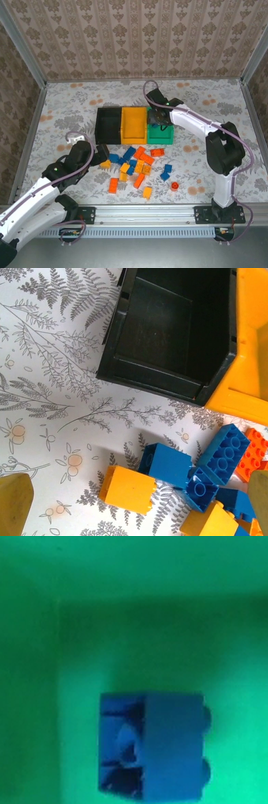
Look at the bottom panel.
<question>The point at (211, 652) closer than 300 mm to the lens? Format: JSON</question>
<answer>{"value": true}</answer>
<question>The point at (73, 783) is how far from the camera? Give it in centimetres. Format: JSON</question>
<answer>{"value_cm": 18}</answer>
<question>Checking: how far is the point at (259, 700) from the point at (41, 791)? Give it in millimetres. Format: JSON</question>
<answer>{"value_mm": 76}</answer>
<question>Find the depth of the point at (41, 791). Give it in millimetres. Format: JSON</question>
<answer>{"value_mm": 162}</answer>
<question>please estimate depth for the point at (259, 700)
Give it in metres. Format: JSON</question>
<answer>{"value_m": 0.18}</answer>
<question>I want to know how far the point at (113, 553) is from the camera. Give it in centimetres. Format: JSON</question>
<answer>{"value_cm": 14}</answer>
